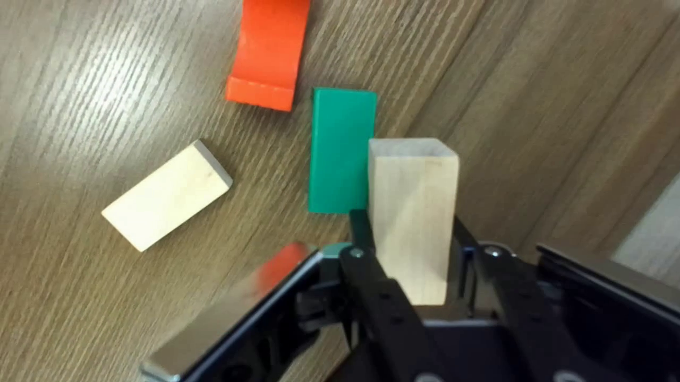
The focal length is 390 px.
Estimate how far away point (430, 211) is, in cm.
15.0
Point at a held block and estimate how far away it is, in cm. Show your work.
Location: (414, 206)
Edge pixels: (370, 221), (452, 221)
Size in the image = 452 − 370 = 82 px
Real size ≈ 3.2 cm
Distance from the camera = focal length × real size ÷ size in the image = 390 × 3.2 ÷ 82 = 15.2 cm
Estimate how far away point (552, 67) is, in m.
0.213
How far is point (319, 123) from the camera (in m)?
0.185
